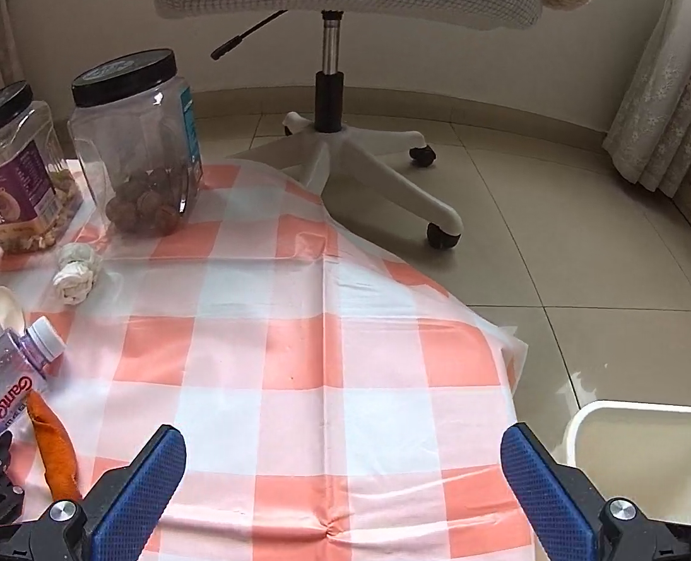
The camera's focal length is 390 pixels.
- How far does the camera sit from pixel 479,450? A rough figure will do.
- ~22 centimetres
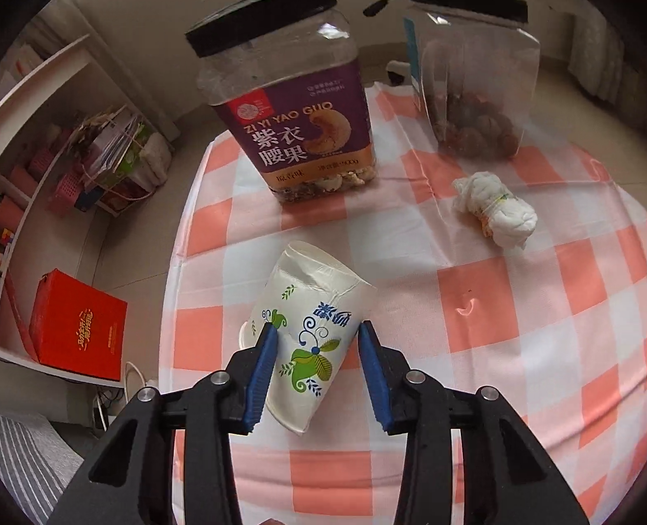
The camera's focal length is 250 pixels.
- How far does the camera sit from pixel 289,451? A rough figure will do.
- ~14 centimetres
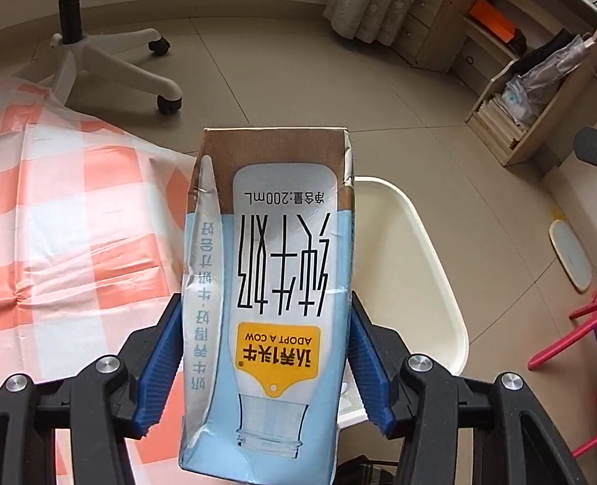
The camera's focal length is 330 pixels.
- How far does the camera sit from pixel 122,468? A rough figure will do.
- ~4 centimetres
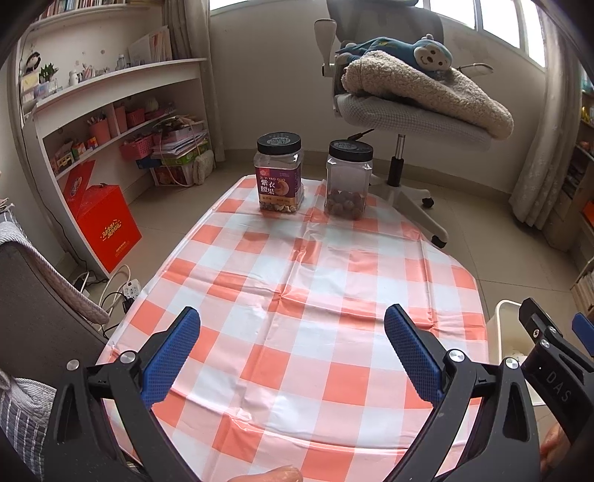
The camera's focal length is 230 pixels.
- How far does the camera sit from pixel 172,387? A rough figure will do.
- ~24 centimetres
